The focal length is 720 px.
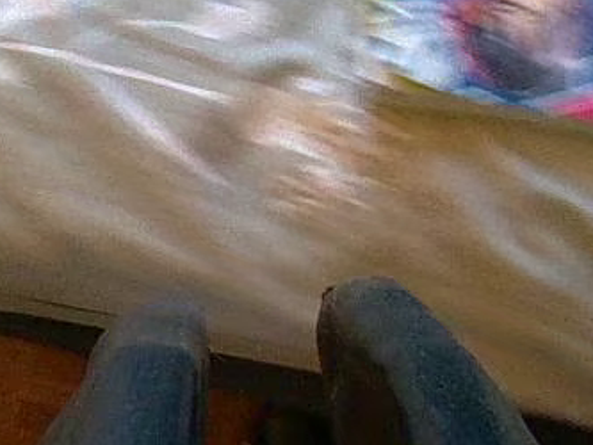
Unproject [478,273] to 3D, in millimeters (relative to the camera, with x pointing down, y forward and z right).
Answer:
(20, 283, 69)

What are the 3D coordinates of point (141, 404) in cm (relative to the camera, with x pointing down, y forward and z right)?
(1.7, 6.4, -1.5)

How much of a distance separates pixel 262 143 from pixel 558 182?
0.112 meters

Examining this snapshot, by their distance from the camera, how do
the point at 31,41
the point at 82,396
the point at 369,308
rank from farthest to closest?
1. the point at 31,41
2. the point at 369,308
3. the point at 82,396

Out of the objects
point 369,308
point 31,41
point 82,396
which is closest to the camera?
point 82,396

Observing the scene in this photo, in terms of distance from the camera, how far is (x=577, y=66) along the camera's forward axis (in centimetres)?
27.5

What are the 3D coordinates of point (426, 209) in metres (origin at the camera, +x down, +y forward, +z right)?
(-0.005, 0.276, 0.048)

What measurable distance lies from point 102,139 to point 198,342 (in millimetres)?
206

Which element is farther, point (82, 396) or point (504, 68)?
point (504, 68)

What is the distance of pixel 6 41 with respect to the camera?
0.882 ft

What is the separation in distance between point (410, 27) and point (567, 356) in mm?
145

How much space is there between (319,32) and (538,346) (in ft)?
0.498

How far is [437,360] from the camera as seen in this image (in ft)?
0.239

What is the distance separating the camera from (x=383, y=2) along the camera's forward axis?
0.911ft

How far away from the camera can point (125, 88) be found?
272 mm

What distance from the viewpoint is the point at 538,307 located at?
286mm

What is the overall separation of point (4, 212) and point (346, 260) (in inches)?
5.46

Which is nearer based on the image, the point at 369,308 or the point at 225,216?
the point at 369,308

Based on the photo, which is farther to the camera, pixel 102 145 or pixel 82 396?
pixel 102 145

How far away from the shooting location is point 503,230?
0.277 meters

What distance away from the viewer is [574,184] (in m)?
0.276

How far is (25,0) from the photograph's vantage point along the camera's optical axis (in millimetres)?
270

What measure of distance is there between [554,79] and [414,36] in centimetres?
5.4
